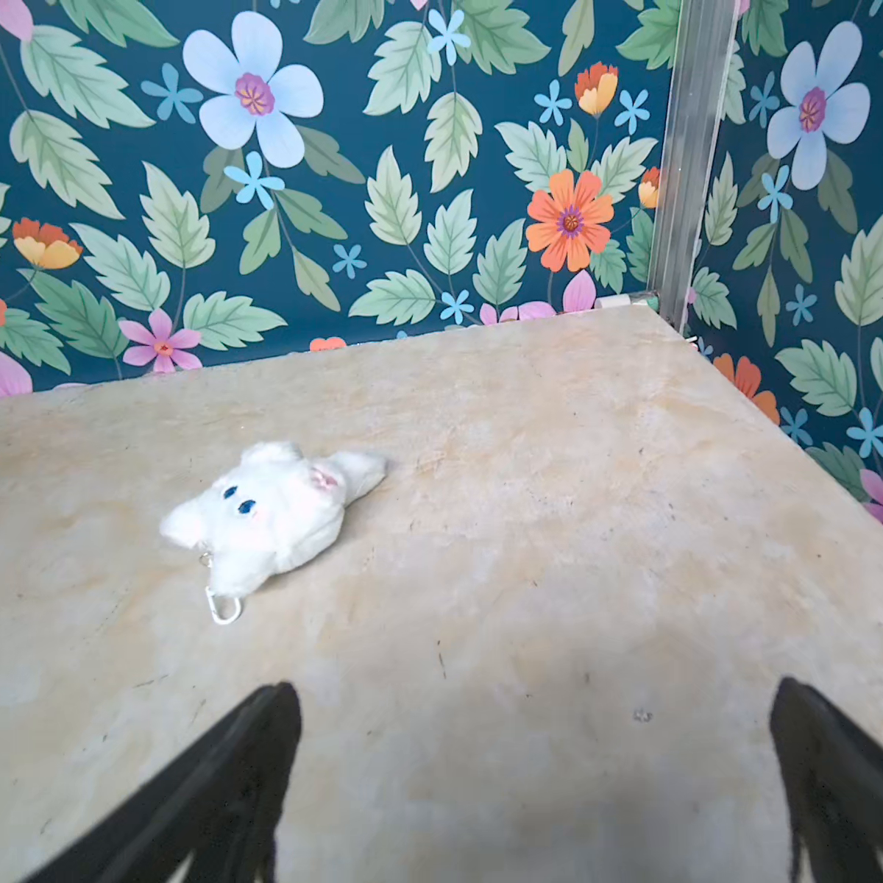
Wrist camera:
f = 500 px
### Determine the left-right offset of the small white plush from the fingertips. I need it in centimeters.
12.5 cm to the left.

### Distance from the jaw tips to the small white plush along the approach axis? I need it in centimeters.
13.3 cm.

